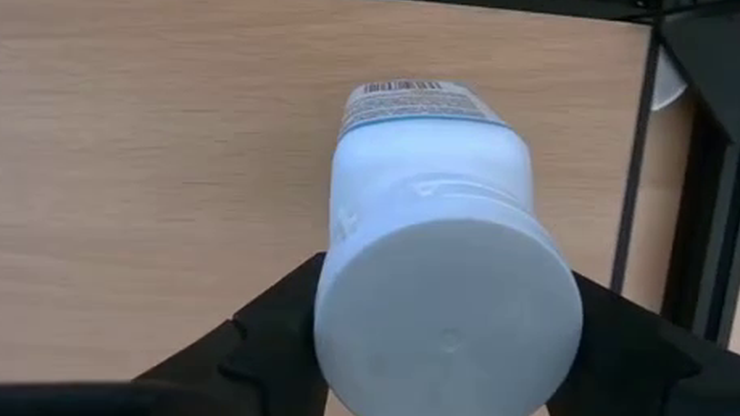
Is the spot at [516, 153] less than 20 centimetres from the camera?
yes

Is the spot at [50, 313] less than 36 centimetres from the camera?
yes

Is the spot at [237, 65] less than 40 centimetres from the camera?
yes

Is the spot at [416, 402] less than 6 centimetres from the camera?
no

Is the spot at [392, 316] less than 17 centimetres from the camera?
yes

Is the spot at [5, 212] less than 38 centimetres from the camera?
yes

